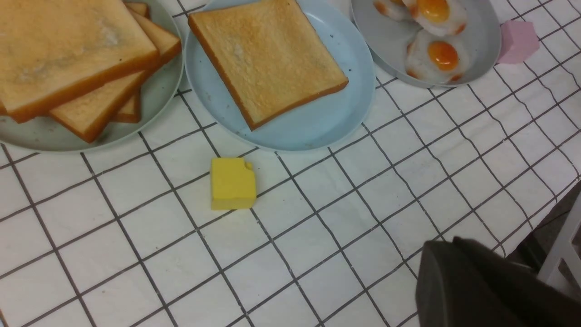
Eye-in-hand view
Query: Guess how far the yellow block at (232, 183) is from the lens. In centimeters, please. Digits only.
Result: 32
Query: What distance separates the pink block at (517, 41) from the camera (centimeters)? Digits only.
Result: 46
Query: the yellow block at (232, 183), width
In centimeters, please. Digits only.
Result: 4
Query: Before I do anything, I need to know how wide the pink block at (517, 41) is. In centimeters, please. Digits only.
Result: 4
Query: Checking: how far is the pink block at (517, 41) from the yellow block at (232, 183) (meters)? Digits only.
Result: 0.36
